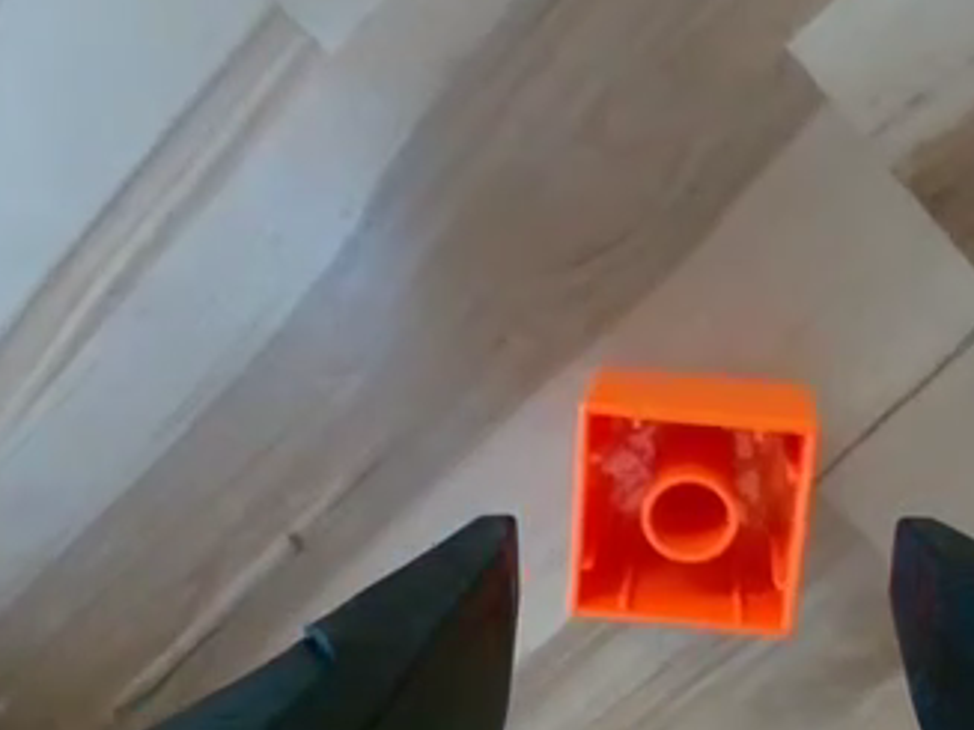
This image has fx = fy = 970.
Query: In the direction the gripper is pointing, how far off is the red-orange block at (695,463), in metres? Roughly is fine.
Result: 0.03 metres
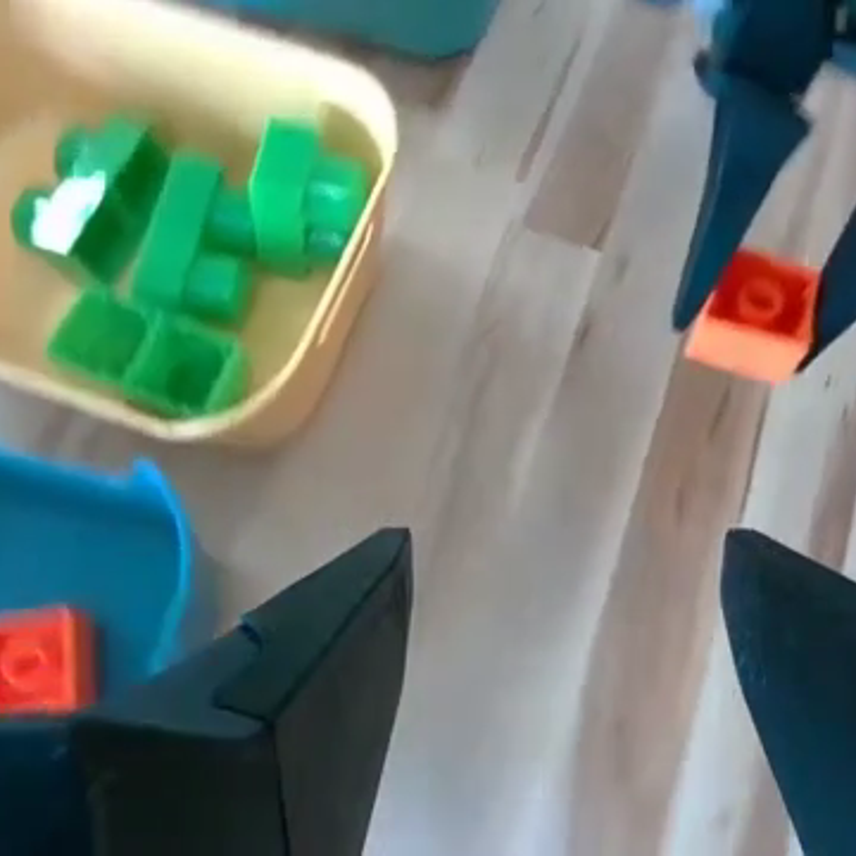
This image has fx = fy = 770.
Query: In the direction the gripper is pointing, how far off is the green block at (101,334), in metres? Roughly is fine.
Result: 0.18 metres
